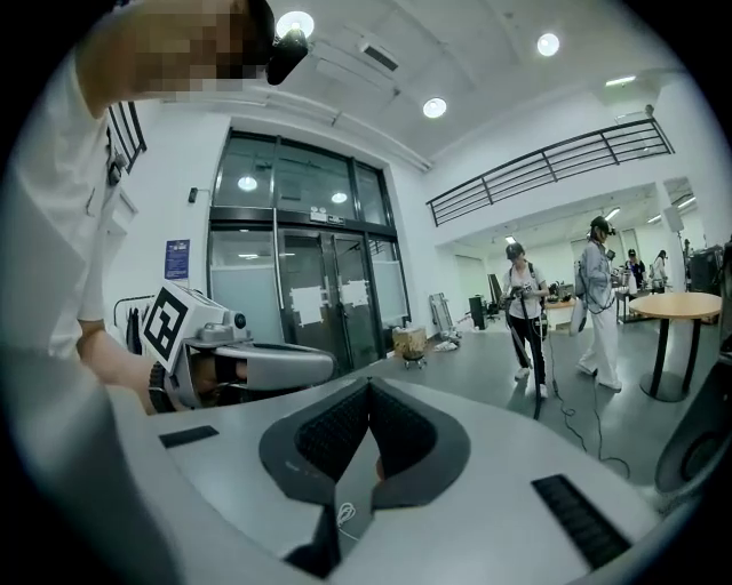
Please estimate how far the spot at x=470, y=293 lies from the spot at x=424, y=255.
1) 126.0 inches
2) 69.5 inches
1
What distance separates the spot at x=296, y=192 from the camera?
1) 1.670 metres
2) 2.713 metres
2
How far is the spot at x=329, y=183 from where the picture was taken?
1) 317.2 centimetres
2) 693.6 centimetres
1
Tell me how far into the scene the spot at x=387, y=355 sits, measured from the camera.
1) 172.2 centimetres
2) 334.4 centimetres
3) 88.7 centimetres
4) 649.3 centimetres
2
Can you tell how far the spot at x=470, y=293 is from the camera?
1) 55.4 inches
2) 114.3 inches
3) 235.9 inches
3
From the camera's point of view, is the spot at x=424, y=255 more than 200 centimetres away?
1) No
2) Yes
2
